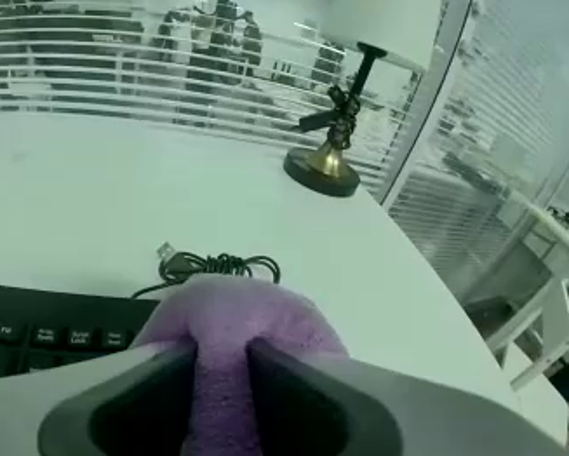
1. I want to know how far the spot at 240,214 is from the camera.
28.6 cm, roughly.
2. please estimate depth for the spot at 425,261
I'd estimate 34.3 cm.
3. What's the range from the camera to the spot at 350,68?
Estimated at 46.7 cm.
